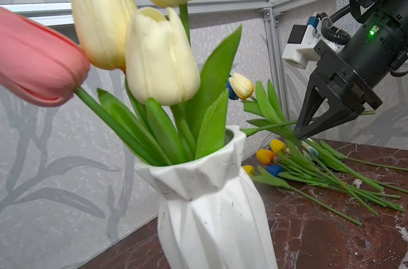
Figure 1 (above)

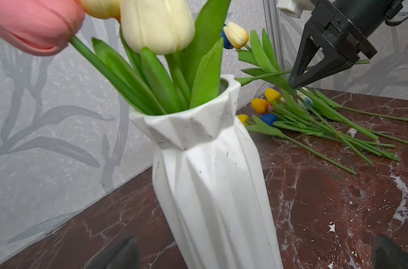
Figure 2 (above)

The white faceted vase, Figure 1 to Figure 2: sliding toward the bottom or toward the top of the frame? Toward the top
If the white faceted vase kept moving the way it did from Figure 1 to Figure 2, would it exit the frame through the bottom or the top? The top
